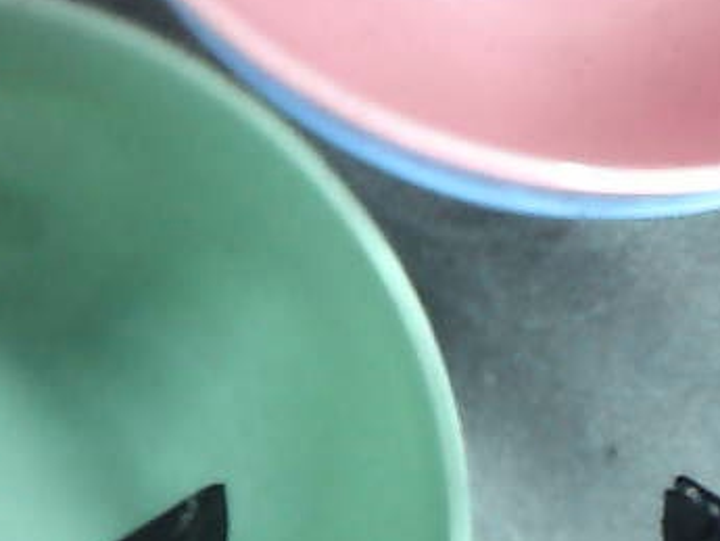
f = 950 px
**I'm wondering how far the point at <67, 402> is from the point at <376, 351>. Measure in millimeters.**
Straight line: 82 millimeters.

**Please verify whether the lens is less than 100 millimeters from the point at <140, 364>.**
no

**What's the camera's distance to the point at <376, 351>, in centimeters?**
Close to 14.5 centimeters.

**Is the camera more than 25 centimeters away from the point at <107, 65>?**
no

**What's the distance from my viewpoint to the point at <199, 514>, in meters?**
Maybe 0.101 meters.

